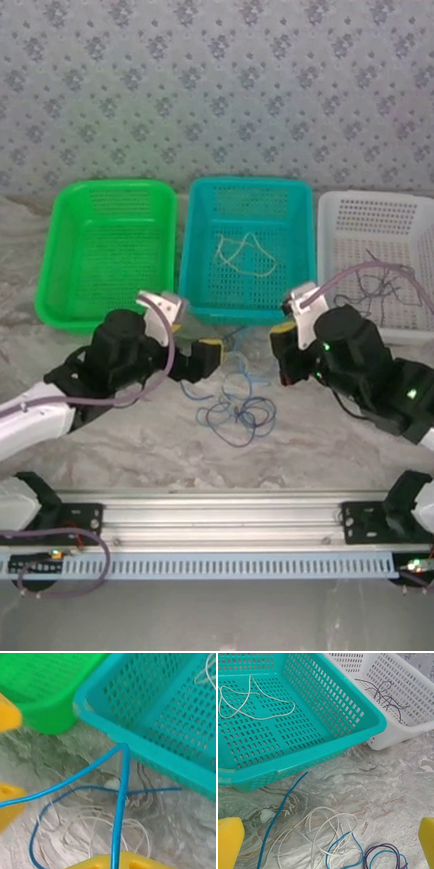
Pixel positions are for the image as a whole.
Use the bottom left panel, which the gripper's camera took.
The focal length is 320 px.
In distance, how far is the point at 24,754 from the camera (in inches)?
16.67

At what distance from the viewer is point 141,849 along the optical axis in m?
0.34

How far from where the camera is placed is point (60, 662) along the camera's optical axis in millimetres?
506

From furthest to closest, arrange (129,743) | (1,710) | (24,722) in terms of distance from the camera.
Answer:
1. (24,722)
2. (129,743)
3. (1,710)

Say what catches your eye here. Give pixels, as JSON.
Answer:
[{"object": "blue cable", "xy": [122, 796]}]

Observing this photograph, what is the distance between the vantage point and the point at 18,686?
490 mm

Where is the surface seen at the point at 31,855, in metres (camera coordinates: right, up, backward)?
(-0.083, -0.103, -0.348)

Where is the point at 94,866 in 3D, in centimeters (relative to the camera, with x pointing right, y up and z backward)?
(-0.3, -2.8, -8.4)

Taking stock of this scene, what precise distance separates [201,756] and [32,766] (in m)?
0.21

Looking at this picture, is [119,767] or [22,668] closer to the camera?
[119,767]

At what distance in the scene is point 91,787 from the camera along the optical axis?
0.38 m

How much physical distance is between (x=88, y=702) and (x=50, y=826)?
149 mm

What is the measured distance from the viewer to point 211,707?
0.42 meters

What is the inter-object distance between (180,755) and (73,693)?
0.497 feet

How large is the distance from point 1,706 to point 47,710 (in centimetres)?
9.3

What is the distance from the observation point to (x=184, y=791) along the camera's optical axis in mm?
364

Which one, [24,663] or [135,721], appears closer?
[135,721]

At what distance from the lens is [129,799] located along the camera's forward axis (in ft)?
1.21
